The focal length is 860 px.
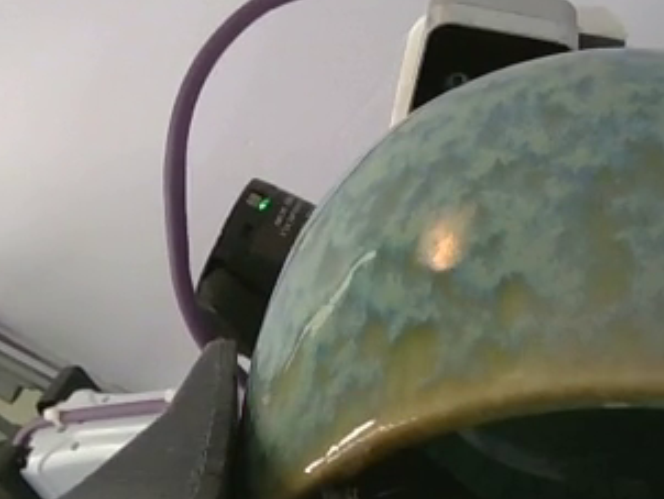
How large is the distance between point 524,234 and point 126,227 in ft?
2.44

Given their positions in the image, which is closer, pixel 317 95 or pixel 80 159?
pixel 317 95

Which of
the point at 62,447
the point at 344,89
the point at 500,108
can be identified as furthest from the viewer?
the point at 344,89

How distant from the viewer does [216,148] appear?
2.437ft

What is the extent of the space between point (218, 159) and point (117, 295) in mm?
194

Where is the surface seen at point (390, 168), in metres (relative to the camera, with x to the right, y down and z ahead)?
(0.007, -0.010, 0.112)

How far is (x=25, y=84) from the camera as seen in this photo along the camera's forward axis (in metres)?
0.75

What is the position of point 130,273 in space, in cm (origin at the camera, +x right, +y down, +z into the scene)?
(-19.6, 2.4, 82.8)

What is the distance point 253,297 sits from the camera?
32.8cm

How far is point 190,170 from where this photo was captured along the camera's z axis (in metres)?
0.76

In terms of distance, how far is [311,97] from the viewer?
704 mm

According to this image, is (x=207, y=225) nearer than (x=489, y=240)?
No

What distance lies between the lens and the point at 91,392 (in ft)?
1.72

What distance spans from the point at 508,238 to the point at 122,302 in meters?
0.79

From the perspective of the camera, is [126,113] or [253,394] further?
[126,113]

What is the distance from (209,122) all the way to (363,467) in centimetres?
66.6

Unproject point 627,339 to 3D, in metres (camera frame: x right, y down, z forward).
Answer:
(0.028, 0.009, 0.083)

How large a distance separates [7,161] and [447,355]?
0.78 metres

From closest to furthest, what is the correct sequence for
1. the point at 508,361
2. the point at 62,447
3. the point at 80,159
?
the point at 508,361 → the point at 62,447 → the point at 80,159

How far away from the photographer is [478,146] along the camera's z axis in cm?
10.3

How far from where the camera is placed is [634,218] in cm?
9.0

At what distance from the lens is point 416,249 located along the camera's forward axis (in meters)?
0.10
